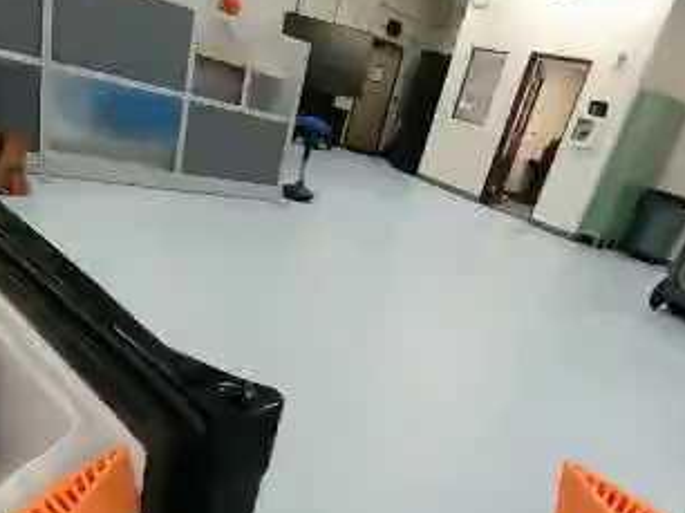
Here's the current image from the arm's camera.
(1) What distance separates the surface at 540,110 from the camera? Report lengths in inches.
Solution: 294.1in
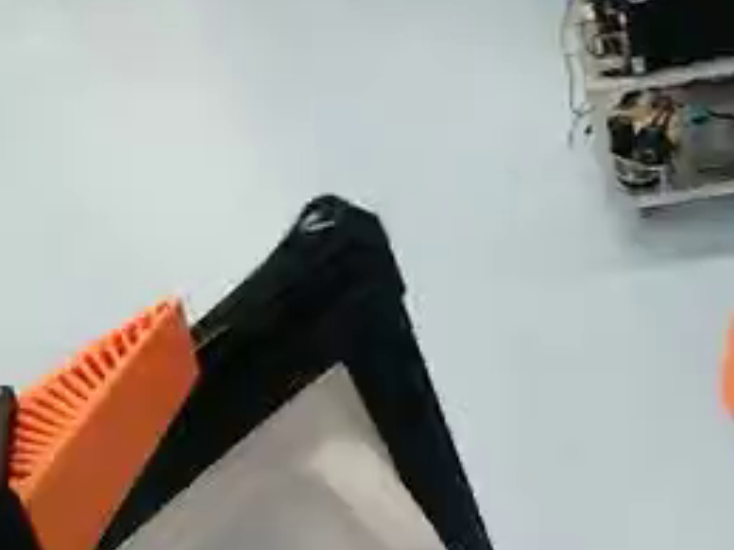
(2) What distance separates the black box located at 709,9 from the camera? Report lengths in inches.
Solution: 42.0in
